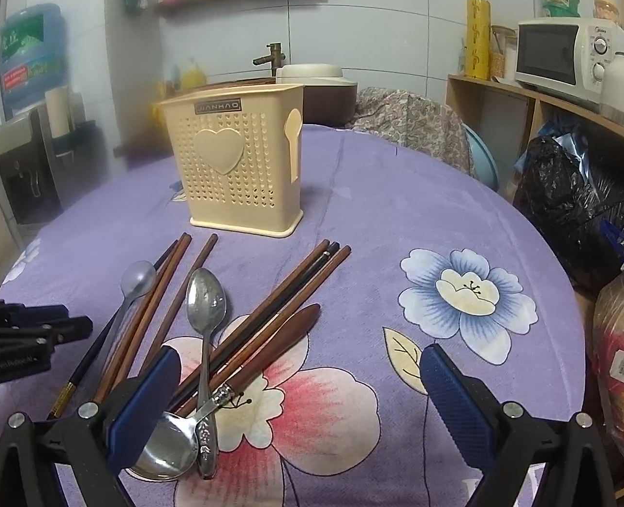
Operator: Depth difference? the cream holder @ (241, 163) vs. the spot at (249, 504). No need to be exact.
Robot: Close to 16 cm.
Operator: Work out how far the spot at (449, 90) is from the camera's viewpoint. No need to be exact.
Robot: It's roughly 108 cm from the lens.
Operator: When you look at this picture and think about how far things are from the camera, which would you say is nearer, the spot at (221, 354) or the spot at (498, 212)?
Robot: The spot at (221, 354) is the nearer one.
Operator: the camera and the spot at (486, 358) less than 40 cm apart?
Robot: Yes.
Operator: How much farther than the spot at (262, 466) is the spot at (491, 215) from the camera? No need to be exact.
Robot: My estimate is 22 cm.
Operator: Say how far the spot at (262, 466) is from the cream holder @ (241, 163). No need to be exact.
Robot: About 25 cm.
